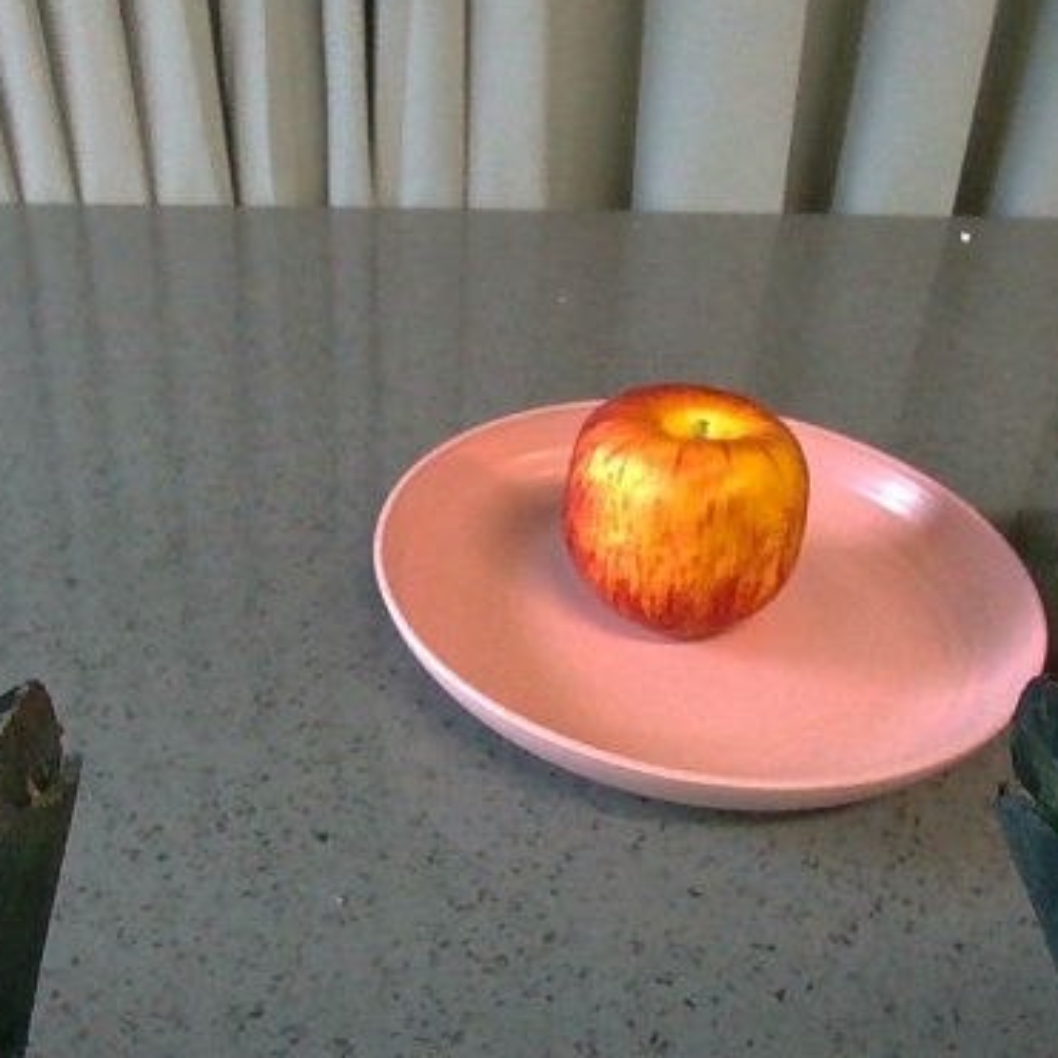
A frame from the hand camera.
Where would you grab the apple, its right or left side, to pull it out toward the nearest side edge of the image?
right

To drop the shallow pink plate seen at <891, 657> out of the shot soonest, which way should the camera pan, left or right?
left

